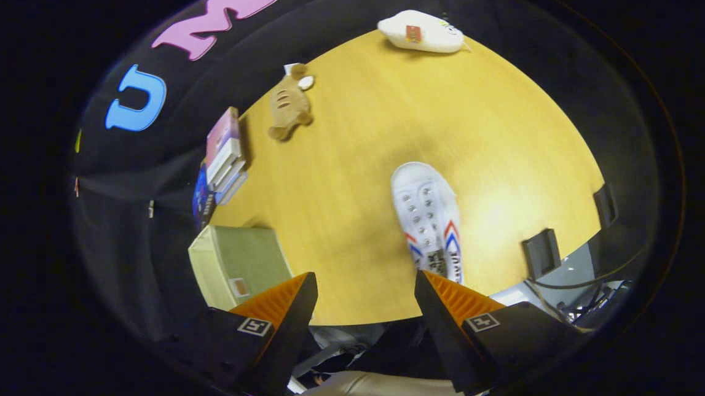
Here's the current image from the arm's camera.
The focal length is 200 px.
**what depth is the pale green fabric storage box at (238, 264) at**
The range from the camera to the pale green fabric storage box at (238, 264) is 30.0 cm.

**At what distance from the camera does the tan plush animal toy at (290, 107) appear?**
The camera is separated from the tan plush animal toy at (290, 107) by 42.1 cm.

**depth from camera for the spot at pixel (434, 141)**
Judging by eye, the spot at pixel (434, 141) is 29.5 cm from the camera.

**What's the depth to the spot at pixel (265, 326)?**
From where the picture was taken, the spot at pixel (265, 326) is about 6.5 cm away.

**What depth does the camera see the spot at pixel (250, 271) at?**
The spot at pixel (250, 271) has a depth from the camera of 31.4 cm.

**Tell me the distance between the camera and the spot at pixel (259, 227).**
In camera coordinates, the spot at pixel (259, 227) has a depth of 48.1 cm.

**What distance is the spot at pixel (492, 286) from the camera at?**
The camera depth at the spot at pixel (492, 286) is 21.8 cm.

